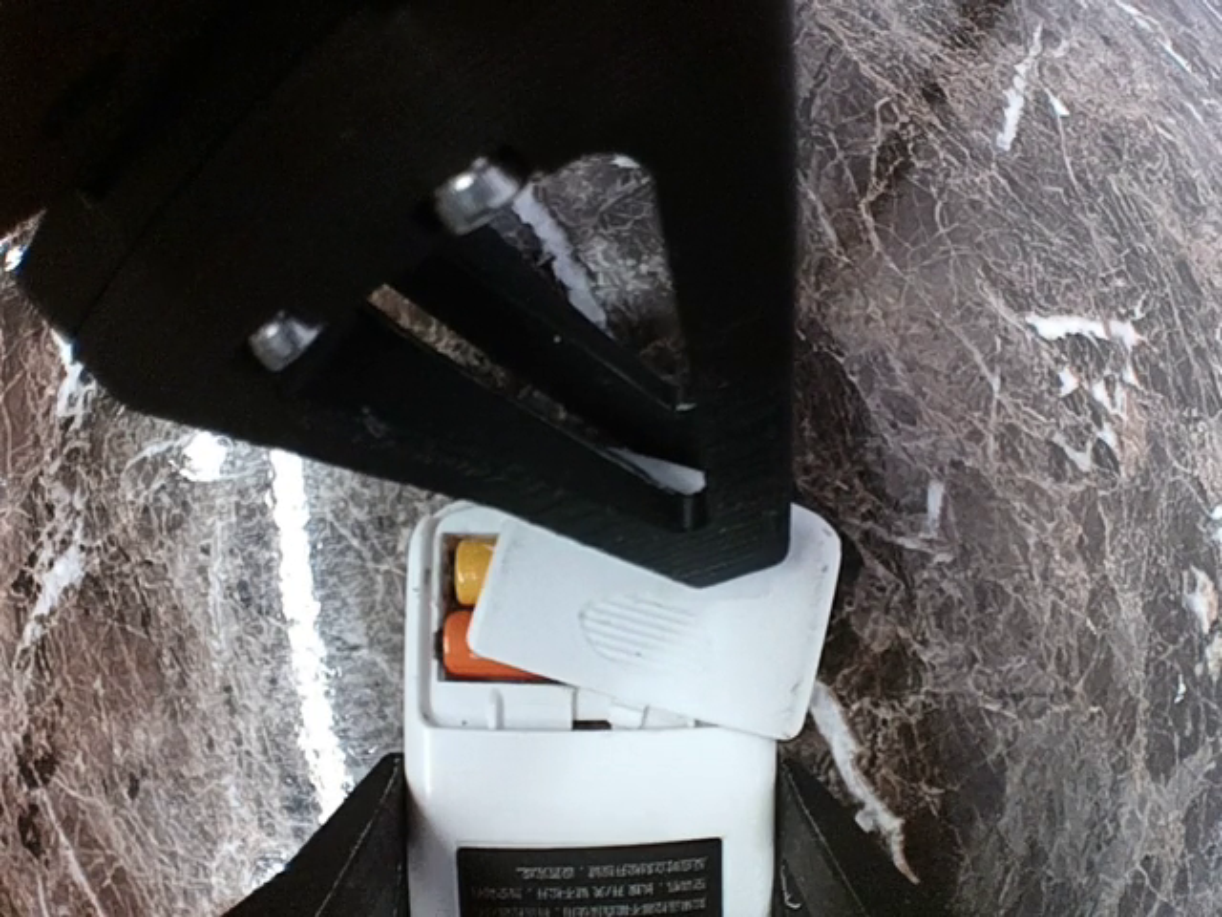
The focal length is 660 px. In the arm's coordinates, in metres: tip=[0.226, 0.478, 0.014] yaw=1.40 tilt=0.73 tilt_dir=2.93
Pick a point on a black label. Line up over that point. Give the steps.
Black label: at (659, 879)
Going straight down, the gripper lands at: (595, 792)
Error right in the picture ≈ 0.008 m
Error up in the picture ≈ -0.010 m
Picture right, in the arm's axes = (cos(yaw), sin(yaw)) = (cos(1.40), sin(1.40)) = (0.170, 0.985)
Picture up, in the arm's axes = (-sin(yaw), cos(yaw)) = (-0.985, 0.170)
Move = error right × picture right + error up × picture up = 0.008 × (0.170, 0.985) + (-0.010) × (-0.985, 0.170) = (0.011, 0.006) m
New position = tip + move = (0.226, 0.478) + (0.011, 0.006) = (0.237, 0.484) m
Distance to move = √(0.011² + 0.006²) = 0.013 m
Lined up to begin with (within 0.02 m)? 0.013 < 0.02, so yes
